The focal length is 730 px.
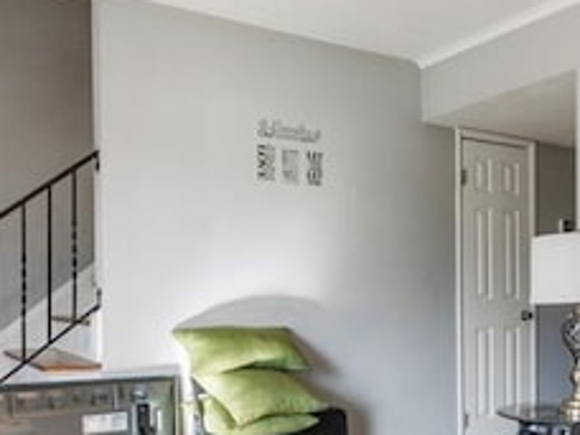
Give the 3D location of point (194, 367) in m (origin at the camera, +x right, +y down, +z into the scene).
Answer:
(-0.45, 0.73, 3.49)

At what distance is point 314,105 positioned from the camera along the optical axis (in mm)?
4209

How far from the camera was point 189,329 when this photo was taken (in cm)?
369

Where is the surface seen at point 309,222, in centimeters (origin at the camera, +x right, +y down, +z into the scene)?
(12, 4, 414)

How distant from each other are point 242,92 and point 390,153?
0.98 metres

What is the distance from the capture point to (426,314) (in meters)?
4.44

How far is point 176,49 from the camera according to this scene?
3858mm

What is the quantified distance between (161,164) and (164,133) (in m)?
0.15

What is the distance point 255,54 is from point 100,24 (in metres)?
0.80

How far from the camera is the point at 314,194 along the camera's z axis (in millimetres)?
4171

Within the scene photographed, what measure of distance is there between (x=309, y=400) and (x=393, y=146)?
1710 mm

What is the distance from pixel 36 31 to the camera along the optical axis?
15.7 ft

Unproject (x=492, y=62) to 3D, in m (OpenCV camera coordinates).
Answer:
(1.11, -0.83, 4.01)

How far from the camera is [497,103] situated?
412 centimetres

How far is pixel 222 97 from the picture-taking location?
13.0 ft

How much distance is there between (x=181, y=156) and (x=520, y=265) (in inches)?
95.0

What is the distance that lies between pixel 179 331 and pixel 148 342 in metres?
0.16

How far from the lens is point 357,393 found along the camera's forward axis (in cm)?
417
